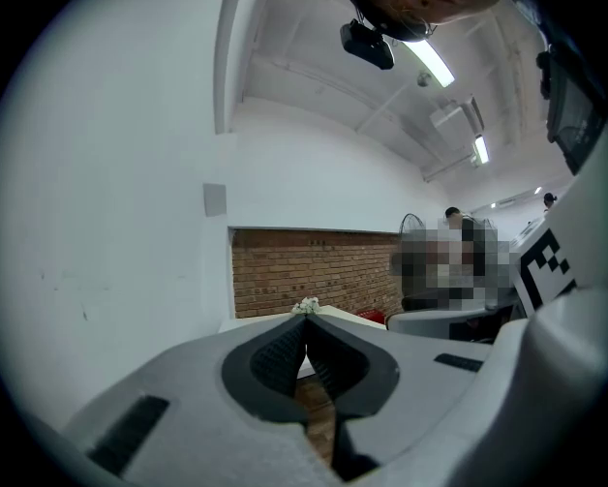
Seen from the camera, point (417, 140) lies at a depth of 2.074 m.
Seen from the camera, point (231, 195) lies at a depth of 1.053 m.
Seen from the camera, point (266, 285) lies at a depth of 1.187 m.
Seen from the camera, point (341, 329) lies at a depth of 0.081 m.
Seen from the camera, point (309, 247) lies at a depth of 1.407 m.
